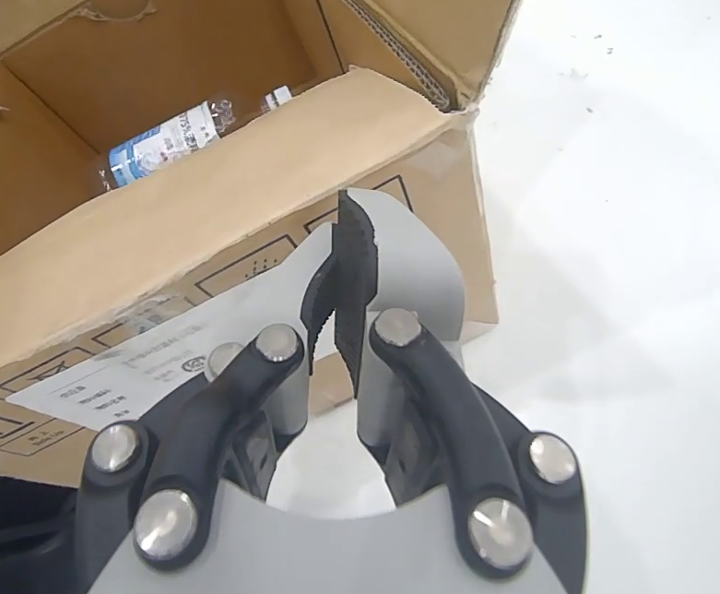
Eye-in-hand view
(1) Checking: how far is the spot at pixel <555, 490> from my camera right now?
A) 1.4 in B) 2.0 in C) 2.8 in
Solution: C)
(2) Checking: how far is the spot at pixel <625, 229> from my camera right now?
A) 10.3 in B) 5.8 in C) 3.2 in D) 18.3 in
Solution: A)
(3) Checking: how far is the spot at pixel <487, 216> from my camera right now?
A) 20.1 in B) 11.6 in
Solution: B)
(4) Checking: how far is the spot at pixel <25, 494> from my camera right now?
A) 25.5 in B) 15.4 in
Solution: A)
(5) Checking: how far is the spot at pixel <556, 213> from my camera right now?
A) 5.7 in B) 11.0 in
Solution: B)
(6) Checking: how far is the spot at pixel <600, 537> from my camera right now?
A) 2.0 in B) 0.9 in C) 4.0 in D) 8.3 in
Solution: D)
